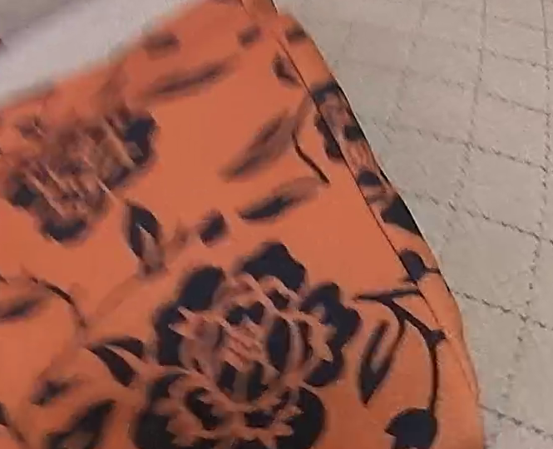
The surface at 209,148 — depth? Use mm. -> Depth: 174 millimeters.
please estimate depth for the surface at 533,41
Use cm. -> I'd estimate 22.3 centimeters.
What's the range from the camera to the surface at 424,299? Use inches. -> The depth is 4.9 inches.
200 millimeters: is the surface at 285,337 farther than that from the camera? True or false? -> False.
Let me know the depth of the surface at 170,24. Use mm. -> The depth is 245 millimeters.
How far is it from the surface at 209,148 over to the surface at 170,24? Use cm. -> Close to 10.9 centimeters.
